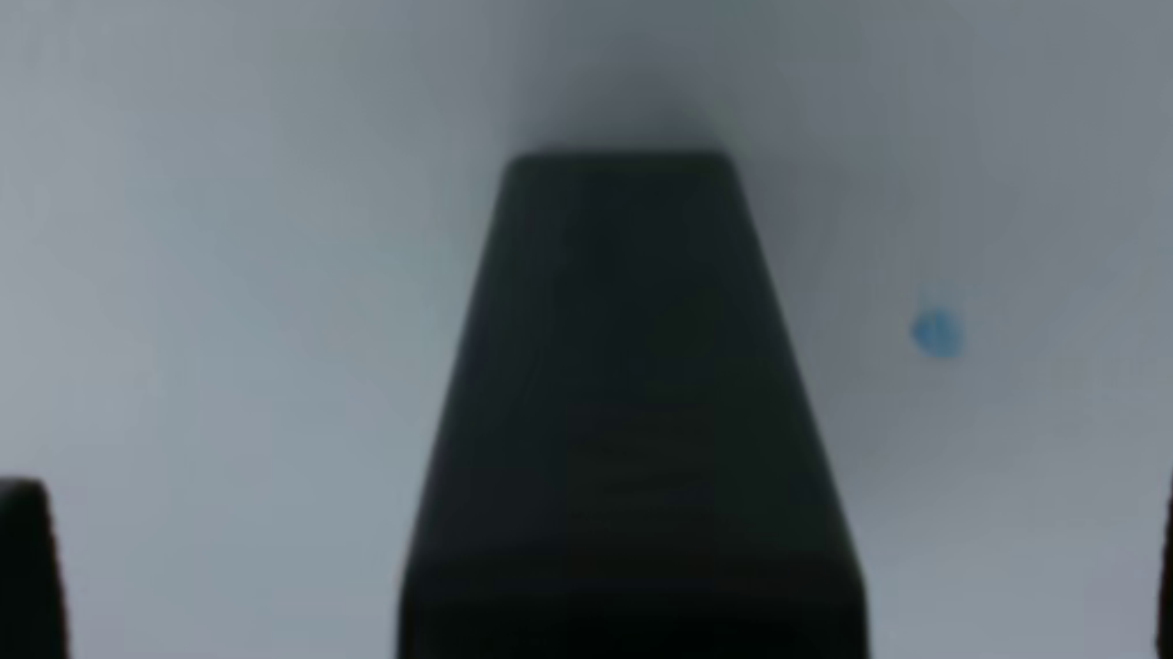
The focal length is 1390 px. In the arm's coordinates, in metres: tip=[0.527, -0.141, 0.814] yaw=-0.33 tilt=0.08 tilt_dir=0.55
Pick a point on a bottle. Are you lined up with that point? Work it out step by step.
Bottle: pixel (625, 406)
Where the gripper would land: (619, 538)
Gap right in the image ≈ 0.001 m
Gap up in the image ≈ 0.010 m
Image right, in the arm's axes = (cos(yaw), sin(yaw)) = (cos(-0.33), sin(-0.33)) = (0.946, -0.324)
Image up, in the arm's axes = (-sin(yaw), cos(yaw)) = (0.324, 0.946)
Move = gap right × image right + gap up × image up = 0.001 × (0.946, -0.324) + 0.010 × (0.324, 0.946) = (0.004, 0.009) m
New position = tip + move = (0.527, -0.141) + (0.004, 0.009) = (0.531, -0.132) m
Length of the move = √(0.004² + 0.009²) = 0.010 m
Lined up (within 0.02 m)? 0.010 < 0.02, so yes
